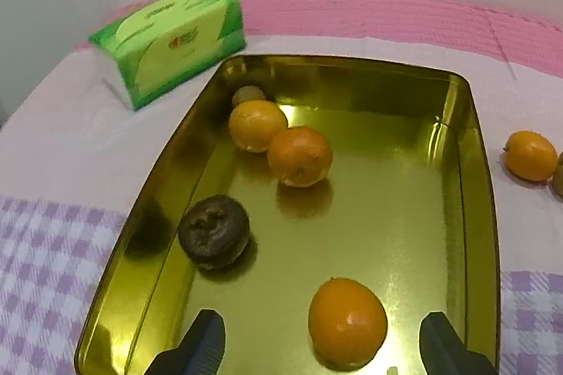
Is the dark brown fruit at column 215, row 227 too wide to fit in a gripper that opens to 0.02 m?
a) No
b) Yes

b

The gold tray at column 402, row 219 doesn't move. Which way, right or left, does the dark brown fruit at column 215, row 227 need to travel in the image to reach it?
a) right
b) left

a

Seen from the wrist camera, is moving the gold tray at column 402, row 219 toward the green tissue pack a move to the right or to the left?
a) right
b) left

b

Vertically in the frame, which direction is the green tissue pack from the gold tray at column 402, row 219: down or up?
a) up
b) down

a

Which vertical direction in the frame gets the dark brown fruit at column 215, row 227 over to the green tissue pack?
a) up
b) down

a

